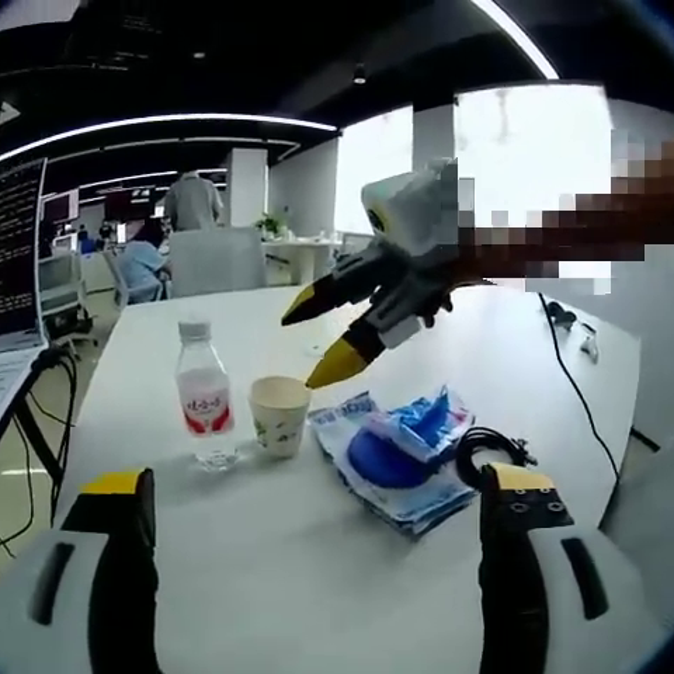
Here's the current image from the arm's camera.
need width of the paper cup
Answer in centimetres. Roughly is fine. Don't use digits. Six centimetres.
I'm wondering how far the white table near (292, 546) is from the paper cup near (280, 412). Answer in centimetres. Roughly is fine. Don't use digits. Fourteen centimetres.
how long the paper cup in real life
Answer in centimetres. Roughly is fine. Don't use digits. Nine centimetres.
